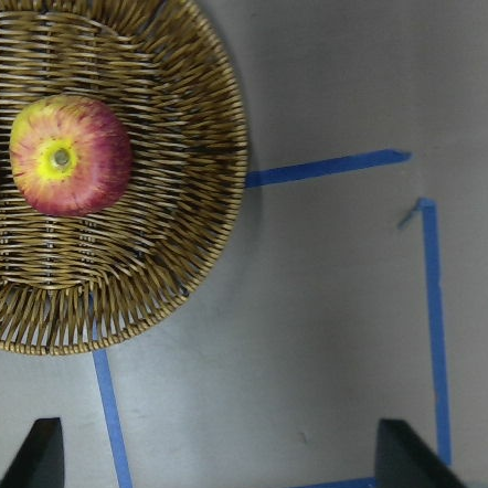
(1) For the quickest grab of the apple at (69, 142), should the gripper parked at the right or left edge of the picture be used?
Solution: left
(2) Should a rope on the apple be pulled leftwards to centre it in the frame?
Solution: no
